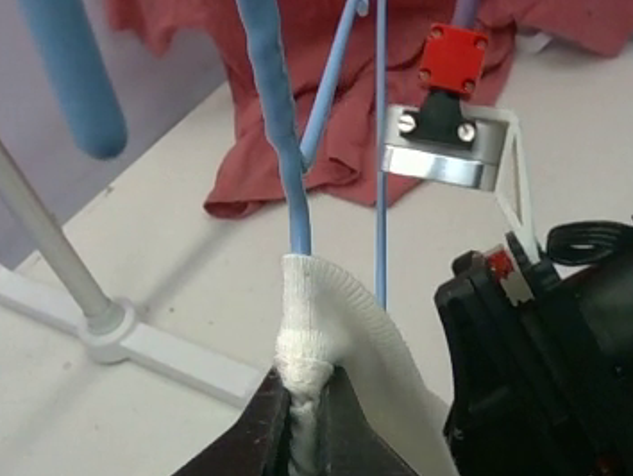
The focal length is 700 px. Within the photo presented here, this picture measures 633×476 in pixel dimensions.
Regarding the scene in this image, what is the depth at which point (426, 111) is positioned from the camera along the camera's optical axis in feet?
0.74

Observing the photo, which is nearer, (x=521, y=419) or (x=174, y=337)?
(x=521, y=419)

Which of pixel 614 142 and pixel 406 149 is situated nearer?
pixel 406 149

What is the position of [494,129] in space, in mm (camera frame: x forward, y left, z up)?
(224, -57, 34)

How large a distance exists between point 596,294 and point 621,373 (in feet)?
0.08

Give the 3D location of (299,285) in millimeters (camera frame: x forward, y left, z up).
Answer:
(130, 3, -9)

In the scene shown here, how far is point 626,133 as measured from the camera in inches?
26.99

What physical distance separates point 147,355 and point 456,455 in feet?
1.46

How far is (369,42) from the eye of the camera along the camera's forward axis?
0.84 m

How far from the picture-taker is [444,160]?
227mm

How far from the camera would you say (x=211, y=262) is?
2.293 ft

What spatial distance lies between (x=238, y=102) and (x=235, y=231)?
21.2cm

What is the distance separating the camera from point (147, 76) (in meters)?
0.86

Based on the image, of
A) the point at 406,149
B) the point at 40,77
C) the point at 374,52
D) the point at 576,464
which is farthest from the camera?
the point at 374,52

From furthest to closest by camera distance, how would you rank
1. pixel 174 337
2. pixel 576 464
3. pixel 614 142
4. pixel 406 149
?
pixel 614 142, pixel 174 337, pixel 406 149, pixel 576 464

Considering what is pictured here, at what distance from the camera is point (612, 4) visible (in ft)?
2.32

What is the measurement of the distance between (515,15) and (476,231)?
10.50 inches

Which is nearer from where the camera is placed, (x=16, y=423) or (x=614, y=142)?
(x=16, y=423)

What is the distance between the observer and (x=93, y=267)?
0.73m

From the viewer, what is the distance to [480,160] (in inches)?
8.89

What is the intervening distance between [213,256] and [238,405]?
0.18 meters

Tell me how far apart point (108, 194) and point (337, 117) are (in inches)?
11.01

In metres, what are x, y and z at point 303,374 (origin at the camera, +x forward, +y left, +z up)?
(0.126, 0.002, -0.025)
